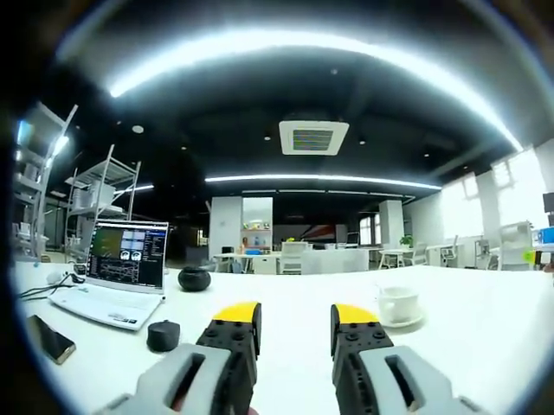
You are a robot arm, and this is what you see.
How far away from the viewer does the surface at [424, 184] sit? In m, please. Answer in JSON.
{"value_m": 4.2}
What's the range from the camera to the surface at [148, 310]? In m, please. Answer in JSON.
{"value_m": 0.3}
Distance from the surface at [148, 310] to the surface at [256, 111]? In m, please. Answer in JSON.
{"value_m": 2.4}
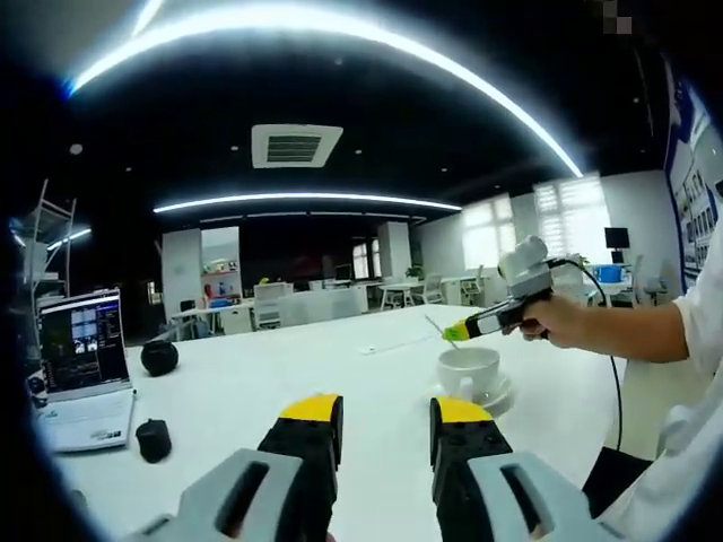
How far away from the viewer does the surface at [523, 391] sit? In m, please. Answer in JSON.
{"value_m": 0.3}
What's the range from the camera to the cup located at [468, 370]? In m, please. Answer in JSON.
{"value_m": 0.3}
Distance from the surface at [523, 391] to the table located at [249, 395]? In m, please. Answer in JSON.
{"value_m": 0.5}
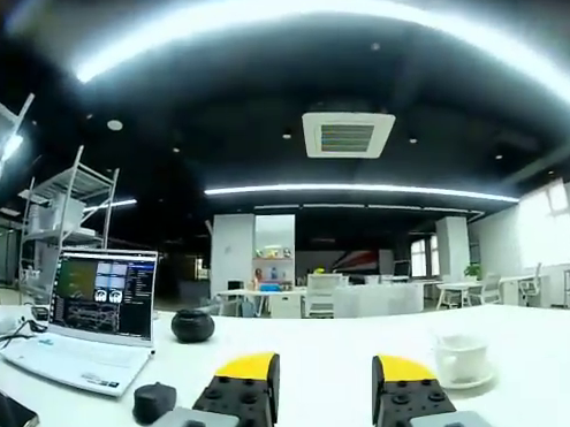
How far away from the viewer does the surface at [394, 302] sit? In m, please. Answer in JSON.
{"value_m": 1.1}
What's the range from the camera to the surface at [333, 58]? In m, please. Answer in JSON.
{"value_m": 1.7}
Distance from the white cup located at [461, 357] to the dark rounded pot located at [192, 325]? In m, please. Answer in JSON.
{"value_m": 0.6}
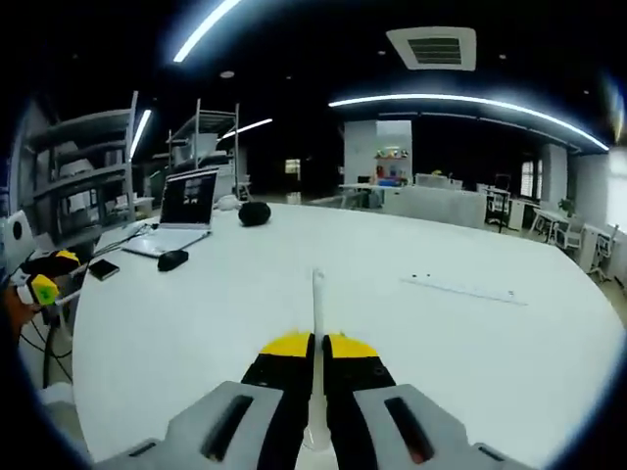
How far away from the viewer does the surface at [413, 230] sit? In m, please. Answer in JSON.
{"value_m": 0.7}
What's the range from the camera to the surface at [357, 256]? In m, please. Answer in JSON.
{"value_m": 0.5}
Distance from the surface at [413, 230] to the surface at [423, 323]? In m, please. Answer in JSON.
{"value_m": 0.5}
